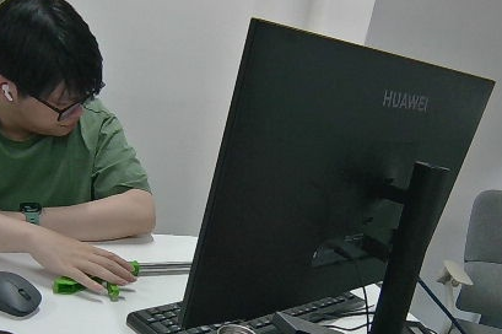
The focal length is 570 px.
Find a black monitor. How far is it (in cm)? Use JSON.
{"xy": [334, 119], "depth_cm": 60.6}
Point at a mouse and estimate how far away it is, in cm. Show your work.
Position in the image: (9, 294)
Opposite edges: (0, 310), (12, 272)
Apparent size = √((12 − 0)² + (310 − 272)²) = 40 px
True size ≈ 6.1 cm
Depth = focal length × true size / apparent size = 570 × 6.1 / 40 = 86.9 cm
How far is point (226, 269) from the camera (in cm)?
60.0
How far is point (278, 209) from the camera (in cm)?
60.9
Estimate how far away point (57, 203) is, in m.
1.140
